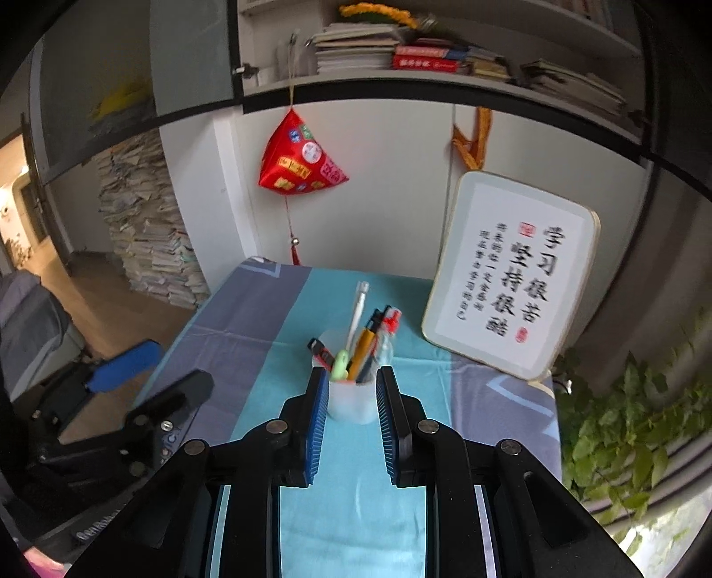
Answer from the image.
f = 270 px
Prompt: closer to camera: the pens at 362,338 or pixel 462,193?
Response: It looks like the pens at 362,338 is nearer.

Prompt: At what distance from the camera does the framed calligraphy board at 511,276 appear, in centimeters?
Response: It's 29.4 centimeters away.

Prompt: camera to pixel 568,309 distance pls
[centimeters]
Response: I'd say 26.2 centimeters.

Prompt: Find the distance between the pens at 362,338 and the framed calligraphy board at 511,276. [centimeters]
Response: Approximately 19.9 centimeters.

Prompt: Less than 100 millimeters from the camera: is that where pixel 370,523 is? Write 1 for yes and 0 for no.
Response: 0

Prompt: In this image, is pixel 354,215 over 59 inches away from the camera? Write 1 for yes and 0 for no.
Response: 0

